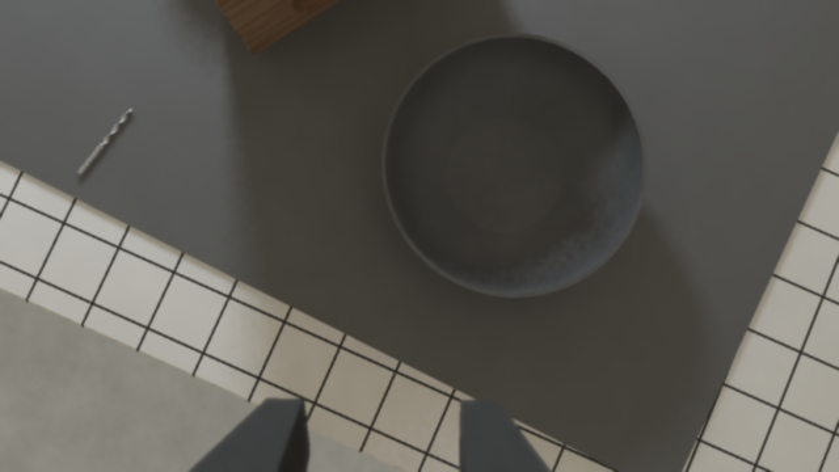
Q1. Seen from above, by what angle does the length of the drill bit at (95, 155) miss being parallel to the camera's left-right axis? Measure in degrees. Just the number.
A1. 53

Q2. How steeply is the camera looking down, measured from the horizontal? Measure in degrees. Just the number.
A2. 86

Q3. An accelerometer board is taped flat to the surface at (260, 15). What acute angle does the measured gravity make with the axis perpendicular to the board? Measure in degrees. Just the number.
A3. 90

